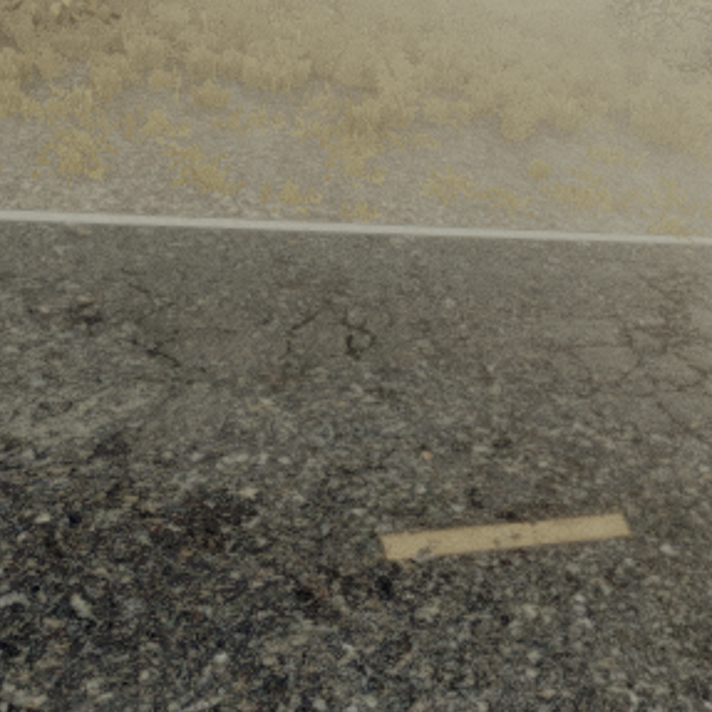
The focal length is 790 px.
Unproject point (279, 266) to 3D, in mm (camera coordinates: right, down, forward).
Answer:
(-663, -816, 7092)

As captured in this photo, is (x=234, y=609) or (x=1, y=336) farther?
(x=1, y=336)

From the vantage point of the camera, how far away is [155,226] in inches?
286

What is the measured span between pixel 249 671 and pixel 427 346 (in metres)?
3.02

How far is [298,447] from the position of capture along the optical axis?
18.3 ft

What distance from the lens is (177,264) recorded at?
6.88 m

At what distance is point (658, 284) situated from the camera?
7923 millimetres

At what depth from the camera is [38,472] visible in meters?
5.12

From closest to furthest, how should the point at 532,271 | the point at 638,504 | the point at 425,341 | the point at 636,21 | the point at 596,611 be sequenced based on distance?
the point at 596,611
the point at 638,504
the point at 425,341
the point at 532,271
the point at 636,21

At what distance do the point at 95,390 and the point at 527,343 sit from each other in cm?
350

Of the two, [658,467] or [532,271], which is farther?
[532,271]

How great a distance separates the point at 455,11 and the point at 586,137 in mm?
3726

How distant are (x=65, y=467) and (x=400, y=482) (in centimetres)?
214

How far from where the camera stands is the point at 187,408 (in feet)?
18.6

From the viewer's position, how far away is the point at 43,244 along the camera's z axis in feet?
22.3

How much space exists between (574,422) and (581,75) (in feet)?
22.4

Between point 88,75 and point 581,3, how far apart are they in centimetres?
961

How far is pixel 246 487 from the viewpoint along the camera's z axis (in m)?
5.28

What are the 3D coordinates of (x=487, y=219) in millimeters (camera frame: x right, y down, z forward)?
(1470, -1528, 8593)

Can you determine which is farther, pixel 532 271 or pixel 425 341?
pixel 532 271

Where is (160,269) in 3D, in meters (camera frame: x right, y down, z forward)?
(-1.62, -0.75, 6.79)

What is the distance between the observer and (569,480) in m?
5.75

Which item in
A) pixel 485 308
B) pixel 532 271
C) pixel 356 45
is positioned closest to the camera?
pixel 485 308
